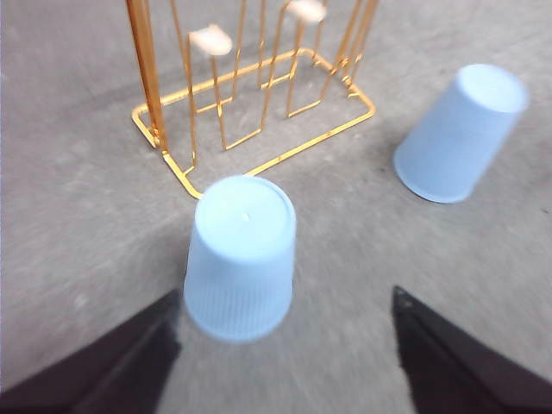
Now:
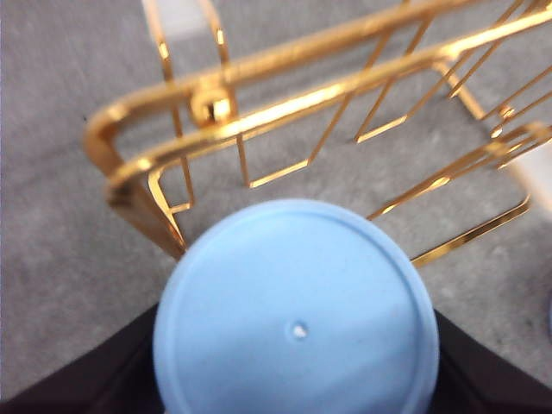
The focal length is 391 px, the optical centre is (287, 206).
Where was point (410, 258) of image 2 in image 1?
[303, 143]
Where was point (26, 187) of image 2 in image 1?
[52, 125]
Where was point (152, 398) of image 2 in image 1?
on the gripper
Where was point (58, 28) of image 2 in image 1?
[64, 48]
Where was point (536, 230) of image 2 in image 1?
[379, 125]
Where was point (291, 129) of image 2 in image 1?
[219, 86]
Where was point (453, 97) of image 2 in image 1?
[316, 66]
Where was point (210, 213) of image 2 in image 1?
[173, 129]
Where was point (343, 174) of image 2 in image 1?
[255, 106]
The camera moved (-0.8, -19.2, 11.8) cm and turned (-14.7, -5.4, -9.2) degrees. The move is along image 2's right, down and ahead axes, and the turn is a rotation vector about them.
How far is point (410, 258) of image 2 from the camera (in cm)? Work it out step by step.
Same point in image 1: (303, 143)
Lens distortion: small
Corrected for the turn = (303, 143) rotated by (14.7, 5.4, 9.2) degrees = (362, 39)
Parallax in y = 39 - 258 = -219 px
Pixels from centre = 39 - 206 = -167 px
Depth = (focal length * move down - pixels from centre * move ahead) / parallax = (391 * (-19.2) - (-167) * 11.8) / (-219) = (-7507.2 - (-1970.6)) / (-219) = -5536.6 / (-219) = 25.3 cm
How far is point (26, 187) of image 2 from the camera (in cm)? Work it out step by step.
Same point in image 1: (52, 125)
Lens distortion: small
Corrected for the turn = (52, 125) rotated by (14.7, 5.4, 9.2) degrees = (103, -18)
Parallax in y = -18 - 187 = -205 px
Pixels from centre = -18 - 206 = -224 px
Depth = (focal length * move down - pixels from centre * move ahead) / parallax = (391 * (-19.2) - (-224) * 11.8) / (-205) = (-7507.2 - (-2643.2)) / (-205) = -4864 / (-205) = 23.7 cm
